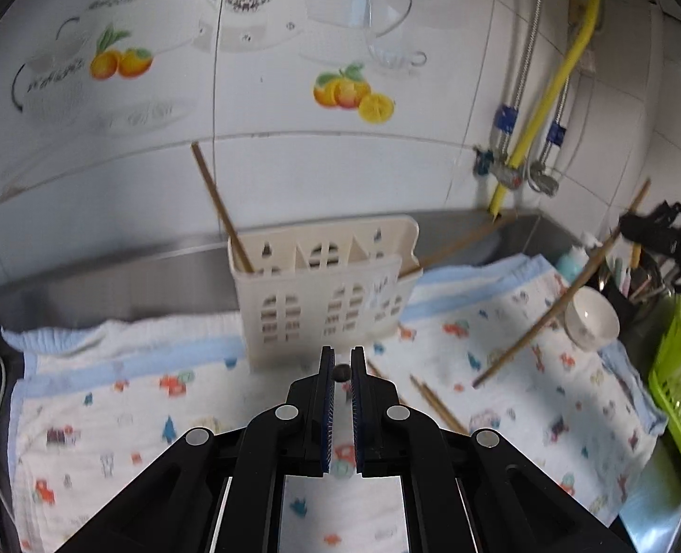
Which sits in front relative to the camera, the spot at pixel (x=426, y=244) or the spot at pixel (x=519, y=430)? Reply in plain English.

Closer: the spot at pixel (x=519, y=430)

Work out how far the spot at pixel (x=328, y=81) is from the spot at pixel (x=394, y=214). Answer in centimeters. Roughly is fine. Reply in plain English.

I'd say 21 cm.

From the camera, how far is the spot at pixel (x=328, y=81)? Answer in centimeters. Roughly is fine. Reply in plain English.

25 cm from the camera.

how far apart the spot at pixel (x=519, y=430) and the spot at pixel (x=318, y=440)
Answer in centimeters. Roughly is fine. Reply in plain English.

Roughly 33 cm.

How far away does the spot at pixel (x=185, y=174) sit from the point where this was shot? Answer in centimeters. Roughly is fine. Reply in plain English.

Somewhere near 25 cm.

Which is nearest the camera out of the spot at pixel (x=431, y=94) and the spot at pixel (x=318, y=440)? Reply in plain English.

That would be the spot at pixel (x=318, y=440).

So how far away from us is the spot at pixel (x=394, y=214) in this picture? Answer in centimeters. Roughly is fine. Reply in plain English.

Somewhere near 40 cm.

Now find how far the spot at pixel (x=185, y=174) is from the spot at pixel (x=426, y=244). Answer in centimeters. Roughly is fine. Reply in plain English.

About 35 cm, straight-line.

